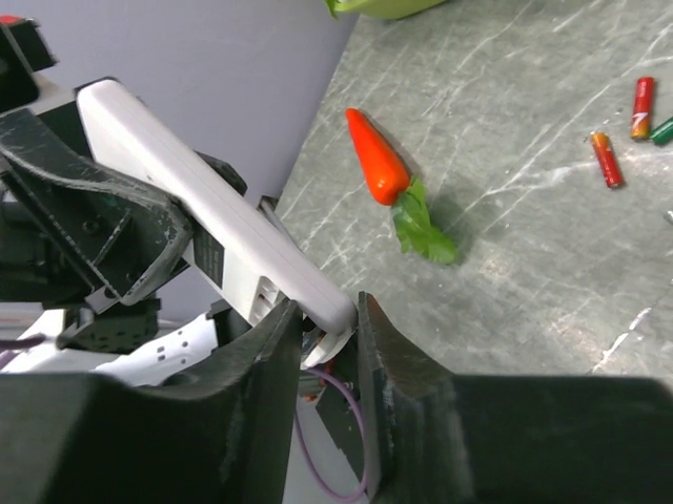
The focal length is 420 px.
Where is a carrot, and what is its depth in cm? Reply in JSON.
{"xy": [386, 177], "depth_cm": 44.6}
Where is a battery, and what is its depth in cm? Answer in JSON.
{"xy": [599, 139], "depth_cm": 31.0}
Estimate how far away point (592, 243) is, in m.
0.313
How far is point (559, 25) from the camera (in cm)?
35.4
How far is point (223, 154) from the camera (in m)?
0.643
